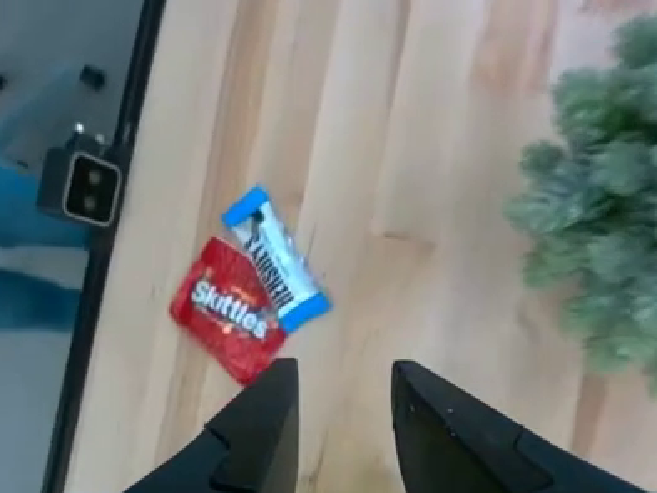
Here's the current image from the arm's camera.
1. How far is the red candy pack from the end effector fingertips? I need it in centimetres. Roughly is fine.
About 26 cm
